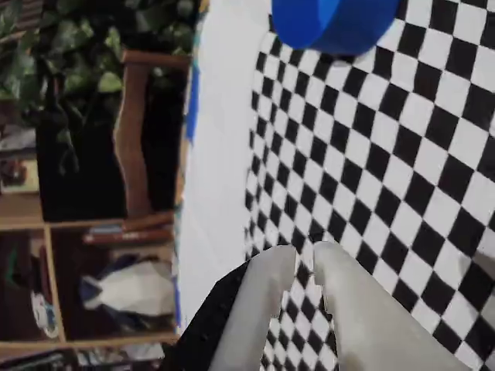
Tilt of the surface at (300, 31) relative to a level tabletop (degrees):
87
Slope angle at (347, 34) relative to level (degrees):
89
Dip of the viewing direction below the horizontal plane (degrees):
23
